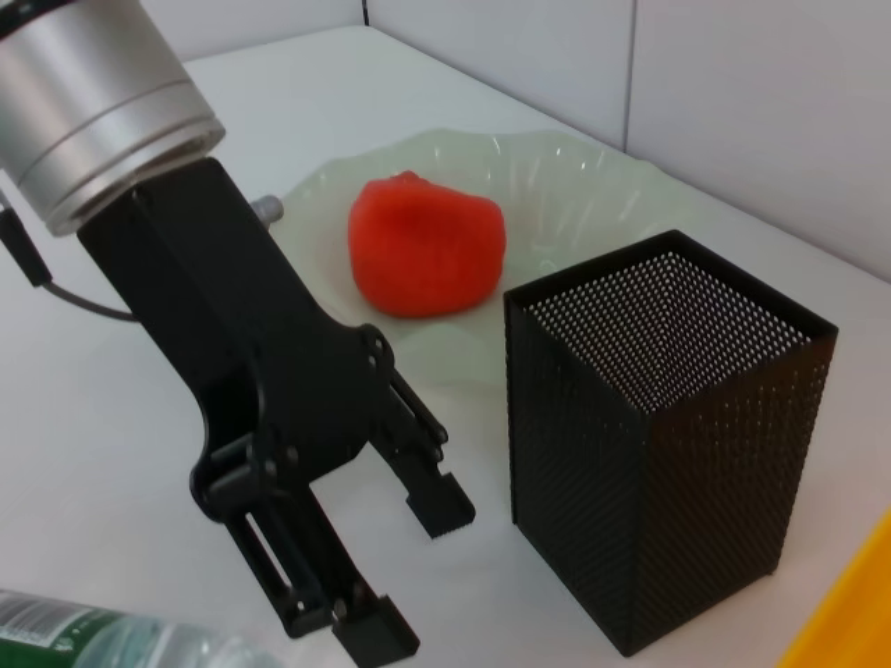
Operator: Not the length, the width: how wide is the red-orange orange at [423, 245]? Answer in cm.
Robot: Around 8.2 centimeters across.
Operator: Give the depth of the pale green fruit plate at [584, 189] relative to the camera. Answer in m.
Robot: I'd say 0.490 meters.
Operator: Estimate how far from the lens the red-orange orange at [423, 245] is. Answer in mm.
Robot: Approximately 425 millimeters.
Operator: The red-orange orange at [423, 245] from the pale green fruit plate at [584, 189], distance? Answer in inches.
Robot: The distance is about 4.7 inches.
